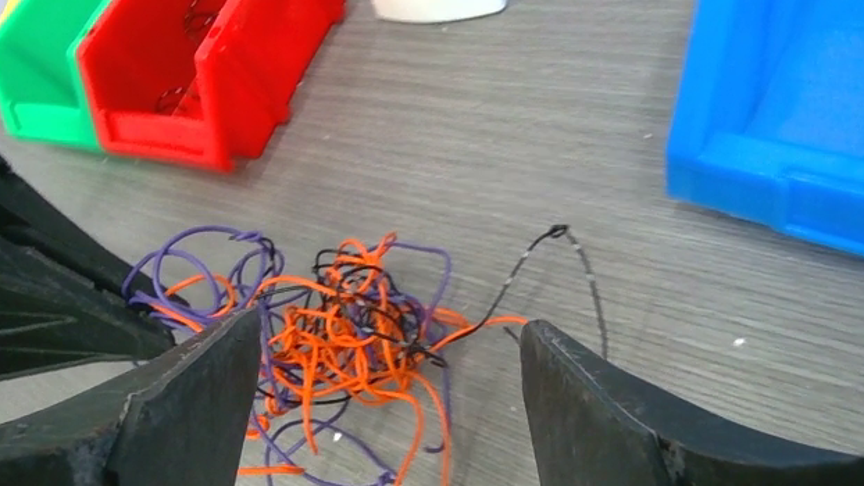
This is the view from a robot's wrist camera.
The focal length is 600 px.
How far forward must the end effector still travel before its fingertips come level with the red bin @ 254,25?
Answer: roughly 247 mm
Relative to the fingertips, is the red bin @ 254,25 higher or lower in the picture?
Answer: higher
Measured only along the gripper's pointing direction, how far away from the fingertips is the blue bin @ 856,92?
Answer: roughly 137 mm
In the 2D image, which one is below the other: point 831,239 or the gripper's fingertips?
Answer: the gripper's fingertips
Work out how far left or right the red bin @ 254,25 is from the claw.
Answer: left 82 mm
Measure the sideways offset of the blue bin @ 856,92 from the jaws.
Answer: right 199 mm
